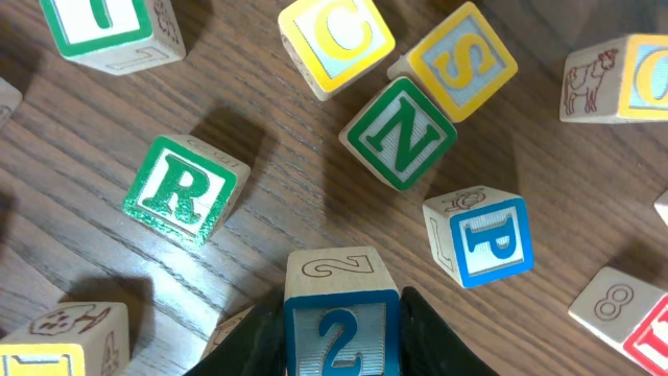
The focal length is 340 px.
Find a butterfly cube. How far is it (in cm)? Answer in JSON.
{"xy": [476, 217], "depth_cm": 12.5}
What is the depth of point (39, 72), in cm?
13.2
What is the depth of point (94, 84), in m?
0.13
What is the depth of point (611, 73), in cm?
12.7
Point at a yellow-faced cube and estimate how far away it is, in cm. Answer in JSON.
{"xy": [616, 72], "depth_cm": 12.5}
